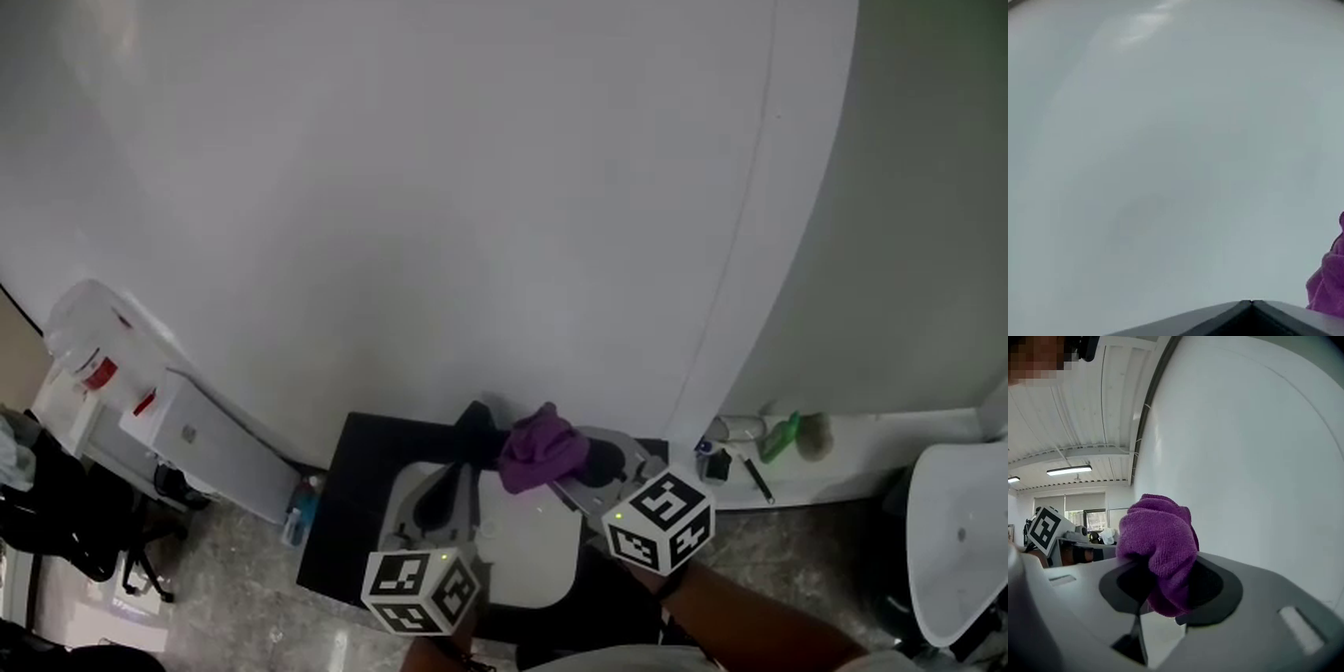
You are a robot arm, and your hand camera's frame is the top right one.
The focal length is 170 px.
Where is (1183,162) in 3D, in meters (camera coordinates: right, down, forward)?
(0.015, -0.013, 0.411)

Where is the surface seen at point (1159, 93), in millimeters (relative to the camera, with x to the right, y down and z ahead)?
(-50, -196, 495)

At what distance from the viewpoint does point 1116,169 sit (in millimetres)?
441

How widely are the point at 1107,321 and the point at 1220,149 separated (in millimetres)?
480

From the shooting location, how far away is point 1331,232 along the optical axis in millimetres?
282

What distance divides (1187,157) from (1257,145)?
16.5cm

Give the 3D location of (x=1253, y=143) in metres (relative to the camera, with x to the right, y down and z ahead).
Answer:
(0.177, -0.065, 0.395)

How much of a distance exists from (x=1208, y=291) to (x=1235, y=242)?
0.396ft

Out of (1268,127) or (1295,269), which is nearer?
(1295,269)

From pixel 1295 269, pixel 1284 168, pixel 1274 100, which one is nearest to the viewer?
pixel 1295 269

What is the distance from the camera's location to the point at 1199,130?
431 mm

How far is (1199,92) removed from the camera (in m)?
0.474

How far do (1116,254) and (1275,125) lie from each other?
19.07 inches

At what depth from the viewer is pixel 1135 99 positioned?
505 mm

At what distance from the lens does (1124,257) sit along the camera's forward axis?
0.369m

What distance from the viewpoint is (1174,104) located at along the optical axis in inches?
18.58

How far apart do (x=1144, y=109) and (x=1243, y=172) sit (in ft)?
0.972

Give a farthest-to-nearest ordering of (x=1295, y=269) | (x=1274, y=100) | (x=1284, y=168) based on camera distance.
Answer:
(x=1274, y=100) → (x=1284, y=168) → (x=1295, y=269)

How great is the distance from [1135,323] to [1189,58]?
0.703 m

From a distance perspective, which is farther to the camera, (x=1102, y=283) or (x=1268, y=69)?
(x=1268, y=69)

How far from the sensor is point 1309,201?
320mm

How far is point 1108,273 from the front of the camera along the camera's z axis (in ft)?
1.201
